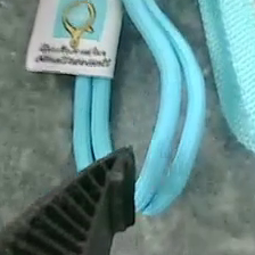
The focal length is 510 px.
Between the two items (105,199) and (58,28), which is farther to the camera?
(58,28)

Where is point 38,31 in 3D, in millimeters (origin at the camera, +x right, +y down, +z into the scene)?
(-30, -32, 174)

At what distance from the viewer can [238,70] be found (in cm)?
15.0

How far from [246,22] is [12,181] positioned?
92mm

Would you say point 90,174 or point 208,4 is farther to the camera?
point 208,4

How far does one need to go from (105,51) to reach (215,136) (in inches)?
1.83

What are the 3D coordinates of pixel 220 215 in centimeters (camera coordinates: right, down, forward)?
(3.1, 2.9, 17.0)

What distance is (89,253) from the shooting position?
0.099 meters

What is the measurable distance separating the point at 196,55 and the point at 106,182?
0.073 m

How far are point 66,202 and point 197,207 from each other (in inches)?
2.77

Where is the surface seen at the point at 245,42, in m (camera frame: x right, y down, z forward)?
(0.035, -0.025, 0.150)

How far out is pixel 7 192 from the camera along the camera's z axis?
176 millimetres

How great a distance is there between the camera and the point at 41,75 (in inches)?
6.93

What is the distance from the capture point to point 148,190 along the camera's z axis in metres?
0.153

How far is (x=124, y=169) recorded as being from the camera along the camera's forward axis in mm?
122

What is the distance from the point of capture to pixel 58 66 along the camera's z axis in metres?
0.173

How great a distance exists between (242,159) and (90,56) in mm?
62

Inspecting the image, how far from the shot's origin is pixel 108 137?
17.1 centimetres

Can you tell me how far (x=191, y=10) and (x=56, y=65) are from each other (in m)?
0.050

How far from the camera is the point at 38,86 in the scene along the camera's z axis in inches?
6.93

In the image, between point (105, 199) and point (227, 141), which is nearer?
point (105, 199)
